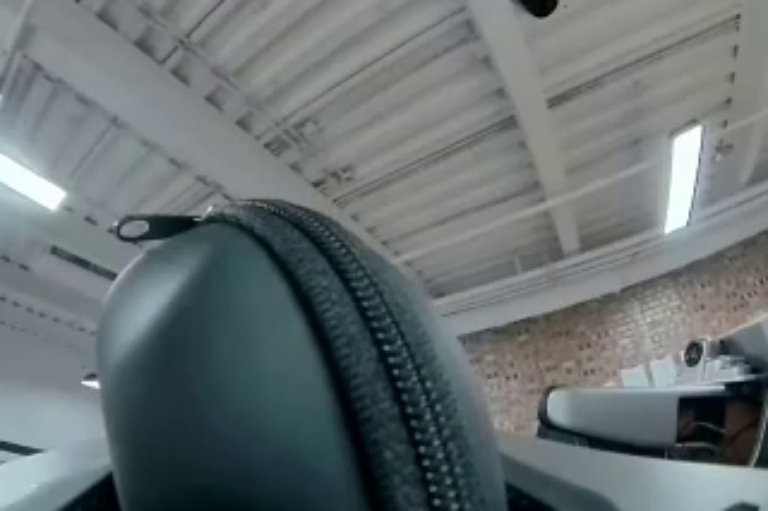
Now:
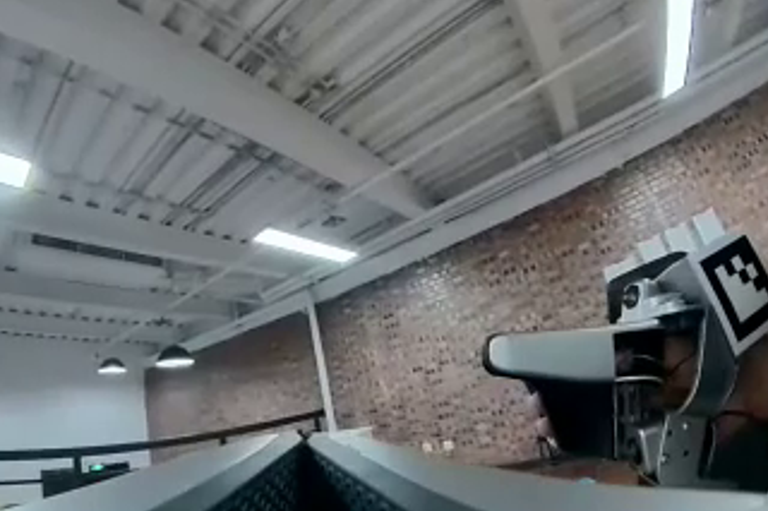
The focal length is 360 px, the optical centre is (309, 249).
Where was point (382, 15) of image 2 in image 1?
[402, 124]
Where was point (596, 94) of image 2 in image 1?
[598, 222]
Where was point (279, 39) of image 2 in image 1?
[305, 130]
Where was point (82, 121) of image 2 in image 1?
[121, 160]
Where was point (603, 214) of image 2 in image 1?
[592, 336]
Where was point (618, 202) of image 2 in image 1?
[608, 327]
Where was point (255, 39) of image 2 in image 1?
[284, 127]
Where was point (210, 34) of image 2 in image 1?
[245, 115]
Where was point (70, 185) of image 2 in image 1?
[97, 211]
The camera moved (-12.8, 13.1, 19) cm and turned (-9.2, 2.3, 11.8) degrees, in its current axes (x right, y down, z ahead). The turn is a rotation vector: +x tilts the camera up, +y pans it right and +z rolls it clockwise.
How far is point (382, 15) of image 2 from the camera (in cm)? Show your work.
Match in image 1: (402, 124)
Lens distortion: too large to triangulate
Estimated depth ≈ 190.0 cm
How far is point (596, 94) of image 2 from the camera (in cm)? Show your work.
Match in image 1: (598, 222)
Lens distortion: too large to triangulate
Estimated depth ≈ 258.6 cm
